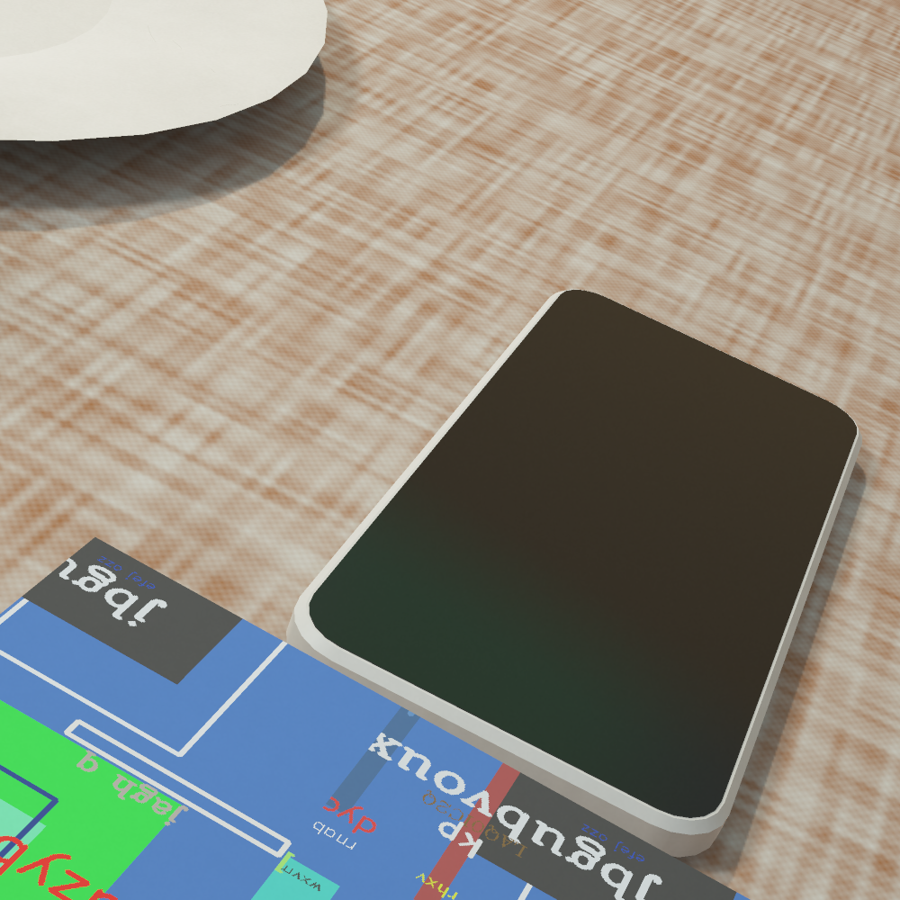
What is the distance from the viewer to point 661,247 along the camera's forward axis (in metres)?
0.460

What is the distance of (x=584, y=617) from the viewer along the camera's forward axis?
0.306 m

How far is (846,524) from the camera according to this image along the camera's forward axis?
1.230 ft

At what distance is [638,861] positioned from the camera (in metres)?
0.226

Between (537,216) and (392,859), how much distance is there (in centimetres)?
26.3

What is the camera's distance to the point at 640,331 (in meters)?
0.399

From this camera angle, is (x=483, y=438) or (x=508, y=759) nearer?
(x=508, y=759)

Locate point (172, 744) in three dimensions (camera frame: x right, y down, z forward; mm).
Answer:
(-33, 35, 217)

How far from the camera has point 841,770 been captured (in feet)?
1.007

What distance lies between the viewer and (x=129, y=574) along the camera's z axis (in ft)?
0.788

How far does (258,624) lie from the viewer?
291 mm

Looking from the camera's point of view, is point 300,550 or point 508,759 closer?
point 508,759

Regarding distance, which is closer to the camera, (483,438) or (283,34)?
(483,438)

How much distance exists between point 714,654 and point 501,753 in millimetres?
51

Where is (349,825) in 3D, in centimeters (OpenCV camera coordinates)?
(-1.2, 4.5, 21.5)

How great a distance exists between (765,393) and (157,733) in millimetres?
209

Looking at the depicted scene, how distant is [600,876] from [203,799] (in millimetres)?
50
